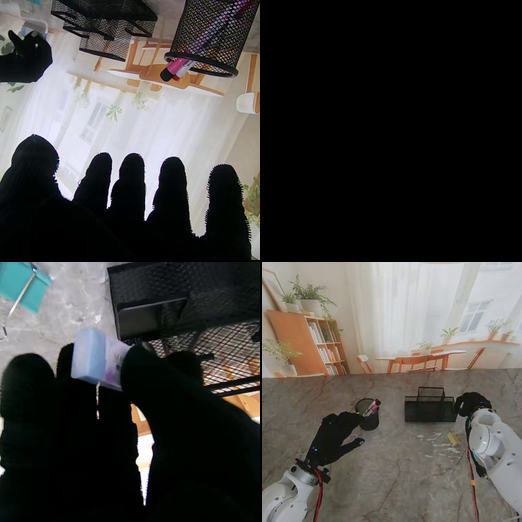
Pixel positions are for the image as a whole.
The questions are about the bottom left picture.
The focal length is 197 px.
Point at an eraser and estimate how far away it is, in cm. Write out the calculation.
Position in the image: (96, 357)
Edges: (93, 384), (106, 335)
Size in pixels = sqrt((106 - 93)^2 + (384 - 335)^2) = 51 px
Physical size: about 2.2 cm
Depth = focal length * physical size / size in pixels = 197 * 2.2 / 51 = 8.5 cm
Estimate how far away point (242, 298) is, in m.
0.18
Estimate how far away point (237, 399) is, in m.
0.38
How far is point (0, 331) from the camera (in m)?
0.19
